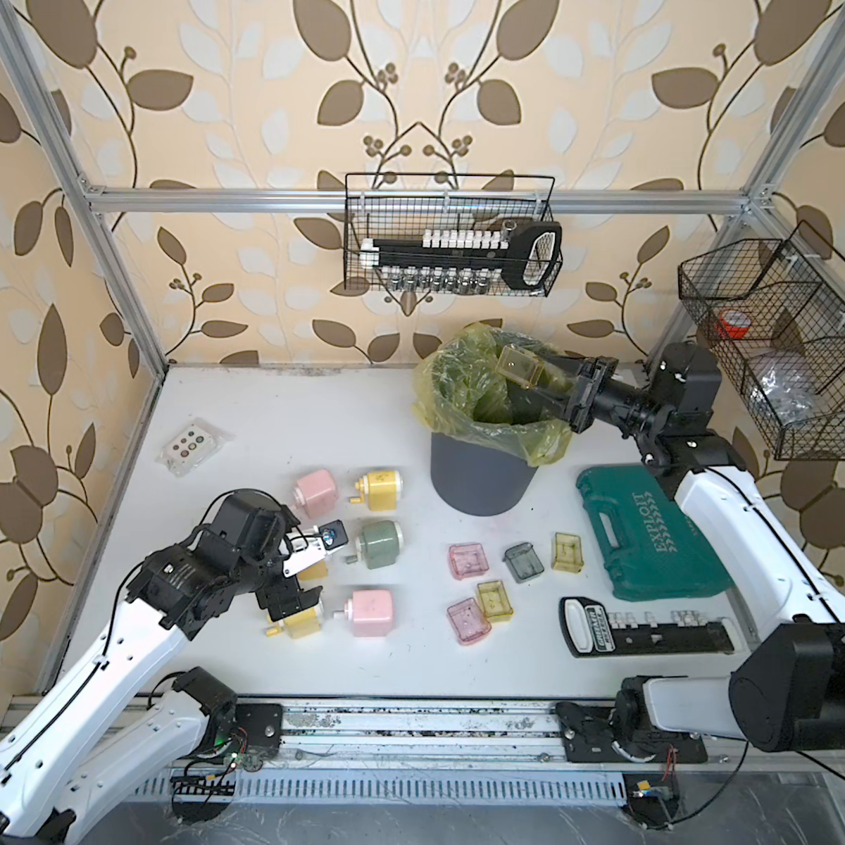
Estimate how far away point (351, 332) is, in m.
1.190
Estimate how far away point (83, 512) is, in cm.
97.6
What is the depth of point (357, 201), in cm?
91.6
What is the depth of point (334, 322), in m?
1.165
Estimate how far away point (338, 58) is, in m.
0.782
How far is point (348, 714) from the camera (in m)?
0.782
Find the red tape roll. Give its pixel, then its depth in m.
(732, 324), 0.818 m
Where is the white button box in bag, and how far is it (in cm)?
(194, 441), 105.1 cm
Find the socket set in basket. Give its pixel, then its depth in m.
(527, 255), 0.854 m
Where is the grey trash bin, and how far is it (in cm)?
(472, 479), 98.1 cm
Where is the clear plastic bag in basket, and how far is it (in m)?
(789, 390), 0.709 m
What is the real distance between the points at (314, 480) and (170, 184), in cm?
59.2
